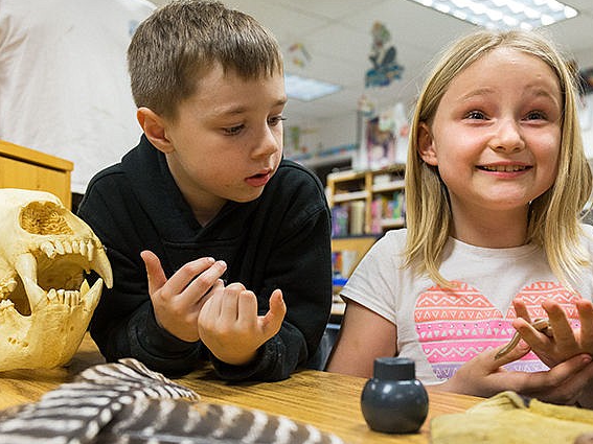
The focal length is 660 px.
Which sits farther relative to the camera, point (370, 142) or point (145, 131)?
point (370, 142)

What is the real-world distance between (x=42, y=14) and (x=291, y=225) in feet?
3.80

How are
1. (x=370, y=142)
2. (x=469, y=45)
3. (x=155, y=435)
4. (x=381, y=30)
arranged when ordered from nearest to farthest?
(x=155, y=435) < (x=469, y=45) < (x=381, y=30) < (x=370, y=142)

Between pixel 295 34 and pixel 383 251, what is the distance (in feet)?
15.0

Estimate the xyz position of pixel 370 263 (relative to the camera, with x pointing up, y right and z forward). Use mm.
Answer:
(-78, 138, 1231)

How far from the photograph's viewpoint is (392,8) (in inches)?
193

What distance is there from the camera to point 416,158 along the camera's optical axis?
4.29 feet

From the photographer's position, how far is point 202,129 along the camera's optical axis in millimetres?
940

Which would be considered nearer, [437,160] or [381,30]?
[437,160]

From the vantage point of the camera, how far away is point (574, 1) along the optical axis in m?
4.65

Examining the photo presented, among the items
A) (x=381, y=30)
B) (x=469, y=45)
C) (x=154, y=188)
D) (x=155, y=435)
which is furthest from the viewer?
(x=381, y=30)

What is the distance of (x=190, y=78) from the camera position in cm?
94

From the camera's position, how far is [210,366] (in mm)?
974

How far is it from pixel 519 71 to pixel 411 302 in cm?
44

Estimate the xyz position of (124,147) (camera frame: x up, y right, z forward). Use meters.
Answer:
(0.21, -0.48, 1.89)

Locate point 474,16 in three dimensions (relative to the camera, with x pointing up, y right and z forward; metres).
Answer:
(1.59, 1.37, 5.09)

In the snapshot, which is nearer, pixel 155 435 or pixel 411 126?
pixel 155 435

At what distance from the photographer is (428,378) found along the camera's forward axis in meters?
1.13

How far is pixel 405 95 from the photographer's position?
23.4 feet

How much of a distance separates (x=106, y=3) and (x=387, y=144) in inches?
228

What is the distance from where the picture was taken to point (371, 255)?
126 centimetres

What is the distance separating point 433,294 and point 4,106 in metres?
1.28

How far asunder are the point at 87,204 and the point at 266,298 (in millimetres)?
318
